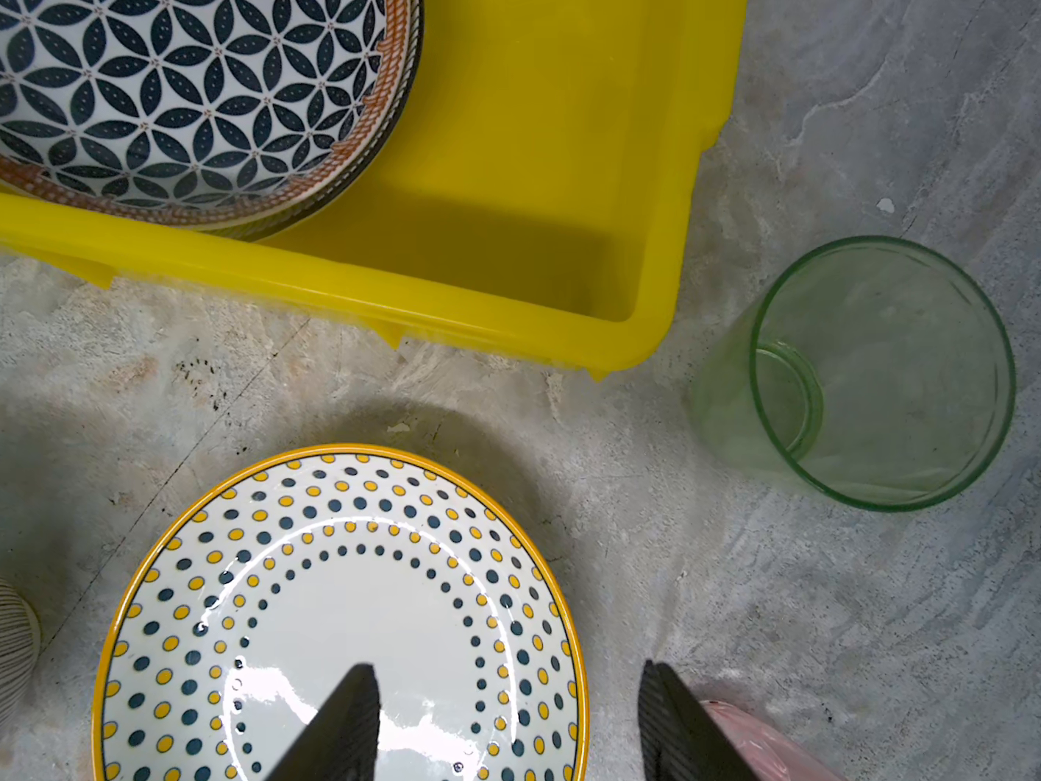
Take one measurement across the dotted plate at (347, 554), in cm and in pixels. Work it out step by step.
Actual size ≈ 19.7 cm
Opposite edges: (104, 651), (577, 651)
Size in the image = 577 - 104 = 473 px
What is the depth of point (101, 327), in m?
0.260
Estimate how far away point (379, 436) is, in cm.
25.0
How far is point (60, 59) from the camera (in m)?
0.209
